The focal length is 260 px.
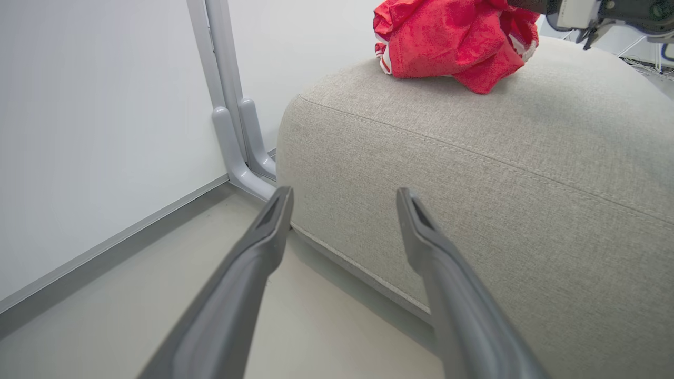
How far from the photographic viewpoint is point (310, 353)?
0.382m

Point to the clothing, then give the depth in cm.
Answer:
[448,42], 26.4 cm

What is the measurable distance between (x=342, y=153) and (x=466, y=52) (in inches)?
6.65

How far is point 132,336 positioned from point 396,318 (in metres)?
0.420

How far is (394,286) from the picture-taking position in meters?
0.346

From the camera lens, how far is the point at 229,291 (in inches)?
2.40

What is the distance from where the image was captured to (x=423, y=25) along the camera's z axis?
10.97 inches

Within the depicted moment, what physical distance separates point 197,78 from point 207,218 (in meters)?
0.306

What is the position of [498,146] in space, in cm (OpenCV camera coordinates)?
(15.0, -3.2, 23.9)

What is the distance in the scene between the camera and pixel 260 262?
0.072m

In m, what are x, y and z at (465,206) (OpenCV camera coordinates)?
(0.120, 0.024, 0.241)

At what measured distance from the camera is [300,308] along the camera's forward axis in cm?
43.6

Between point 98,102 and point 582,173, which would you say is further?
point 98,102

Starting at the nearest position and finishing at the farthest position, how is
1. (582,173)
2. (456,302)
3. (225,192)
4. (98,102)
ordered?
(456,302) → (582,173) → (98,102) → (225,192)

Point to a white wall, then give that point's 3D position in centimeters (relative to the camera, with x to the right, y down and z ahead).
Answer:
[106, 131], at (-35.7, -7.7, 38.5)

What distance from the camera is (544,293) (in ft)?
0.733

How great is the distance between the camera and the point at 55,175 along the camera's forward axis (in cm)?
35.1

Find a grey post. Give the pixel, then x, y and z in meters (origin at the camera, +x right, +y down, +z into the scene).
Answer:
(231,106), at (-0.229, -0.162, 0.554)

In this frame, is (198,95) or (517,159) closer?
(517,159)

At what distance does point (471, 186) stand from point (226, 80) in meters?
0.501
